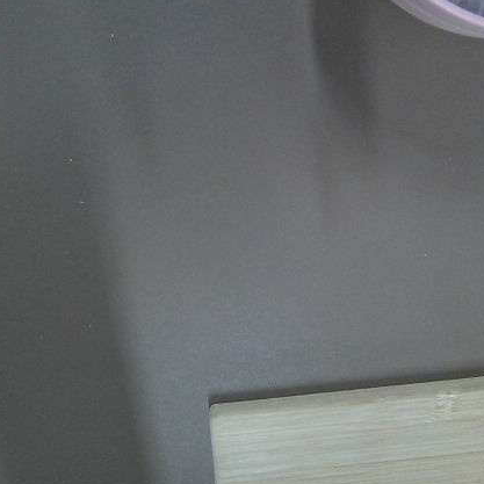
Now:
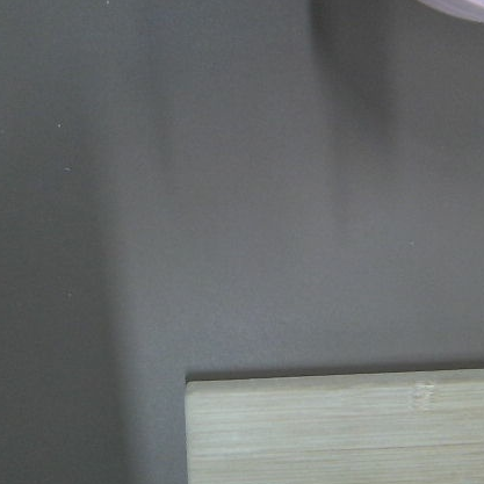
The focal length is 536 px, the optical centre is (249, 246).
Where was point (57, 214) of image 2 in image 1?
[73, 247]
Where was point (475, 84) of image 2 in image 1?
[479, 94]
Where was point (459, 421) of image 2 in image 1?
[482, 428]
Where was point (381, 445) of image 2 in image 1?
[406, 456]
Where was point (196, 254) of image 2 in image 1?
[213, 278]
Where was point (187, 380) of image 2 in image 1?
[210, 403]
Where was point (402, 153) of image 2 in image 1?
[410, 167]
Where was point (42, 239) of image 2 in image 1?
[60, 273]
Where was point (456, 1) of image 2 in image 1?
[460, 23]
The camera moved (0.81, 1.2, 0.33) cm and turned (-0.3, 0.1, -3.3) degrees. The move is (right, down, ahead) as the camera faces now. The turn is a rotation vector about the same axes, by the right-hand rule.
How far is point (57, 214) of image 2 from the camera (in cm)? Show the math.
Match in image 1: (73, 247)
Lens distortion: small
Corrected for the turn = (73, 247) rotated by (0.3, -0.1, 3.3) degrees = (72, 234)
Disparity in y = 234 − 214 = 20 px
Pixels from centre = 234 − 246 = -12 px
Depth = (focal length × move down − pixels from centre × move ahead) / disparity = (536 × 1.2 − (-12) × 0.33) / 20 = (643.2 − (-3.96)) / 20 = 647.16 / 20 = 32.4 cm
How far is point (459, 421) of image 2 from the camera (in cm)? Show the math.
Match in image 1: (482, 428)
Lens distortion: small
Corrected for the turn = (482, 428) rotated by (0.3, -0.1, 3.3) degrees = (470, 438)
Disparity in y = 438 − 421 = 17 px
Pixels from centre = 438 − 246 = 192 px
Depth = (focal length × move down − pixels from centre × move ahead) / disparity = (536 × 1.2 − 192 × 0.33) / 17 = (643.2 − 63.36) / 17 = 579.84 / 17 = 34.1 cm
